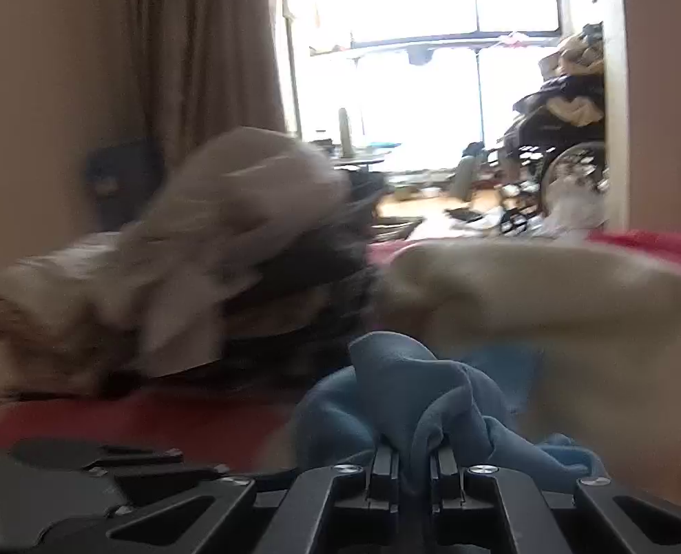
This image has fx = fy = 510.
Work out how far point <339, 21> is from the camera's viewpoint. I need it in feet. 10
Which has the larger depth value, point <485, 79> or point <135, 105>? point <485, 79>
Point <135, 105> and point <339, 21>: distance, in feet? 6
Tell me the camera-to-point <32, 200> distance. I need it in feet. 5
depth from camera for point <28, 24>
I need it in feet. 4
